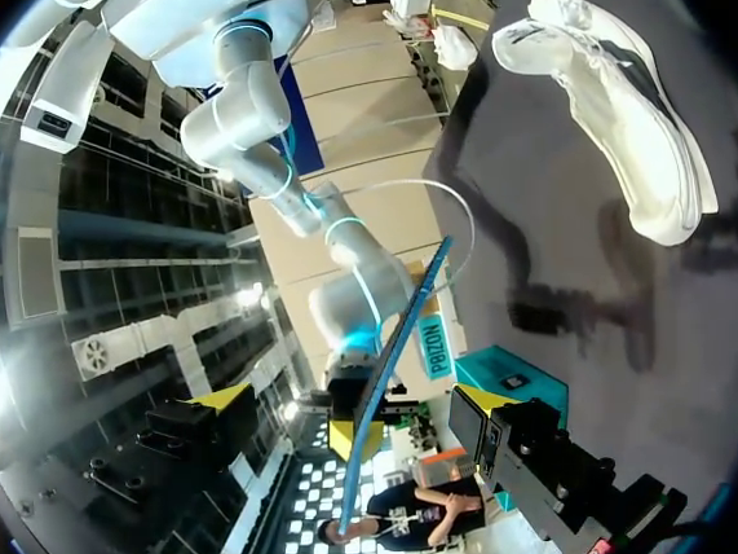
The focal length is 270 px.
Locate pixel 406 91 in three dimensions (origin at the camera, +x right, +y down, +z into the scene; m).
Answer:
(0.364, -1.695, 2.068)

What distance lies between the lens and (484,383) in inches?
20.86

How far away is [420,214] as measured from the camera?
2211 millimetres

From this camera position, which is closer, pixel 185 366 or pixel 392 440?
pixel 185 366

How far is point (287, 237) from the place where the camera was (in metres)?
2.190

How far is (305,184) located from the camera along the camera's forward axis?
2.103 meters

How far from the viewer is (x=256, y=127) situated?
1.156 feet

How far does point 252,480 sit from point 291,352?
3994mm

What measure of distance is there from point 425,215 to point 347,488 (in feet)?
7.284

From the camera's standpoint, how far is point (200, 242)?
5.870 m

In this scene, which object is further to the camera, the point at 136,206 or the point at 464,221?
the point at 136,206

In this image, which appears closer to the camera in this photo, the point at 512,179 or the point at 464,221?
the point at 512,179

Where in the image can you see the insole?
[387,357]

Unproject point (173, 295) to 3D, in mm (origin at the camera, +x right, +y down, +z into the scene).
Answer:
(-4219, 380, 4826)

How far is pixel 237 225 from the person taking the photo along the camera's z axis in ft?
25.545

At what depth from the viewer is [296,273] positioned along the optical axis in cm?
229.0

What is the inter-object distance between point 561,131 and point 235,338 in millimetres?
7479

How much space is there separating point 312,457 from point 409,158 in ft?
26.864
